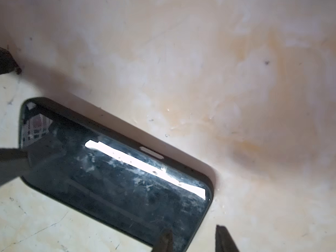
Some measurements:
The axial distance from the jaws to the phone @ (115, 177) is 0.048 m.
The TCP must translate sideways to align with the phone @ (115, 177), by 0.057 m to the left.
